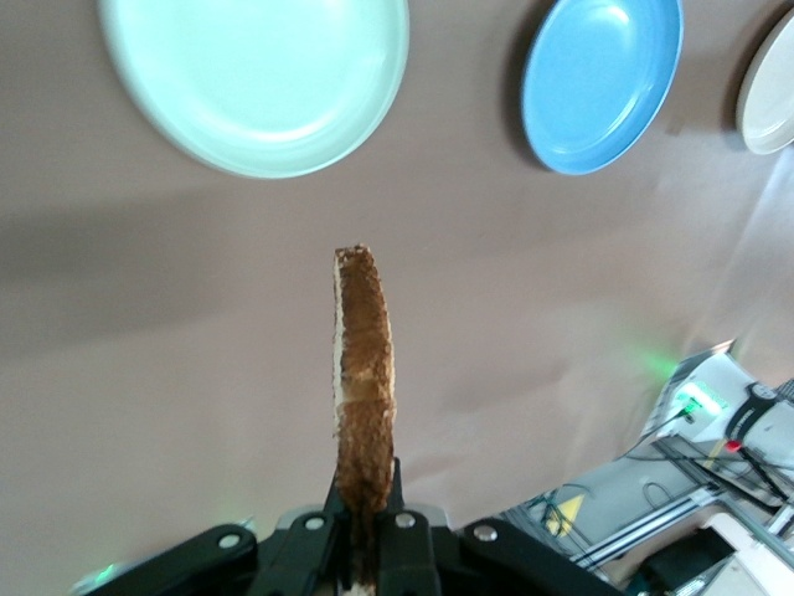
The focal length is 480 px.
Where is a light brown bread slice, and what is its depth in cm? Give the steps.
Position in the image: (362, 374)
Edge pixels: (335, 416), (394, 416)
Apparent size = 394 - 335 = 59 px
Real size ≈ 1.6 cm
Depth = focal length * real size / apparent size = 480 * 1.6 / 59 = 13.0 cm
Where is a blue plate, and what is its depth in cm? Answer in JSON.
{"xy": [602, 81], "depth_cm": 49.7}
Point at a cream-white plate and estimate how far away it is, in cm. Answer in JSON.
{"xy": [769, 93], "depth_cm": 62.8}
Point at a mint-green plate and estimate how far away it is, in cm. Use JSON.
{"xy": [254, 75], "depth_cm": 35.5}
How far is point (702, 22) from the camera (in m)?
0.523
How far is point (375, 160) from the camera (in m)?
0.440
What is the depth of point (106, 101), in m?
0.328
